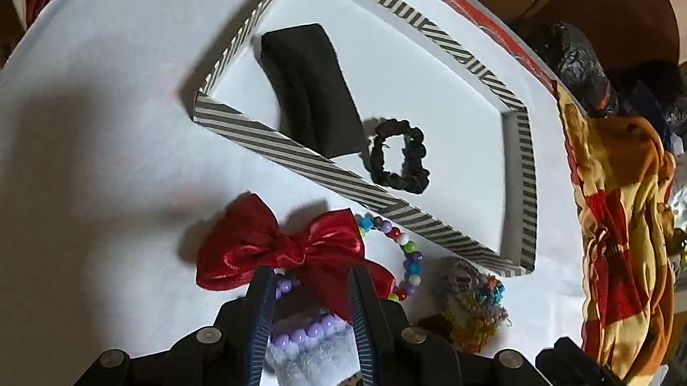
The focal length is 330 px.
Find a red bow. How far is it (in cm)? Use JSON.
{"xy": [246, 240], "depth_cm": 17.8}
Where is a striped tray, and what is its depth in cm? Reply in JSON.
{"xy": [520, 211], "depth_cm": 30.4}
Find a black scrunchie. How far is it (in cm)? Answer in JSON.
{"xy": [414, 177], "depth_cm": 25.0}
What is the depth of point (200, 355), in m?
0.067
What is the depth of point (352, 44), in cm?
28.7
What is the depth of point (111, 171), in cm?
17.2
